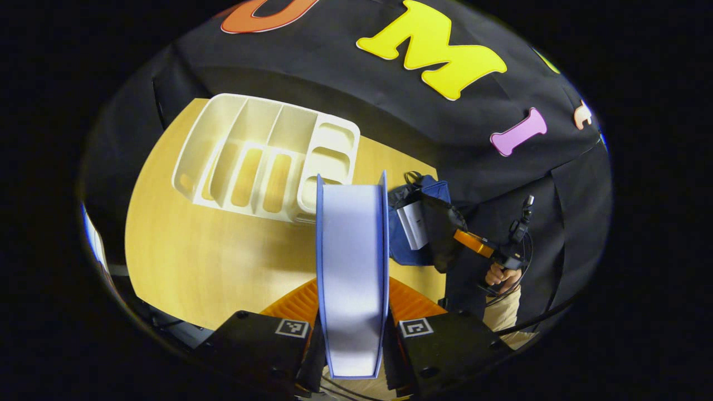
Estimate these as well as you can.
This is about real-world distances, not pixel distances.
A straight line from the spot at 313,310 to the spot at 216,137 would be 48.2 centimeters long.
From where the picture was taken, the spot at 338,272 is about 9.3 centimeters away.
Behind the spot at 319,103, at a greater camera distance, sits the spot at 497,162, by 16.4 centimeters.
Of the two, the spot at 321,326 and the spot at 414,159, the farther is the spot at 414,159.
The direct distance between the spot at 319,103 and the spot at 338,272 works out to 51.1 centimeters.
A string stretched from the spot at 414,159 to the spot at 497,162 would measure 41.0 centimeters.
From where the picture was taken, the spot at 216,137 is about 31.7 centimeters away.
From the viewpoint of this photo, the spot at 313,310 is 8.2 centimeters away.
